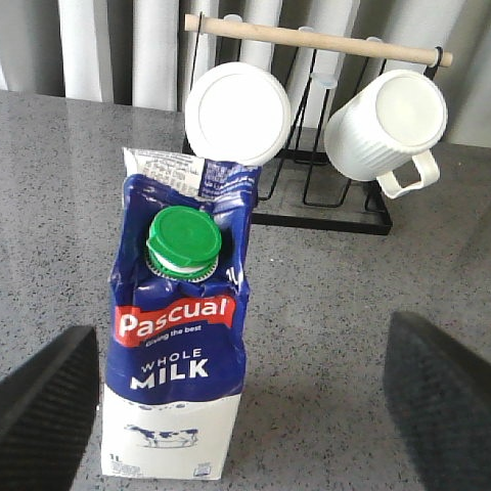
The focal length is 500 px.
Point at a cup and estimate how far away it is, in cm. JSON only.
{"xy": [392, 123], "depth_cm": 42.3}
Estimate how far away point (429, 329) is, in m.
0.094
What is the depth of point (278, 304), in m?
0.438
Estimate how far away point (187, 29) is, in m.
0.438
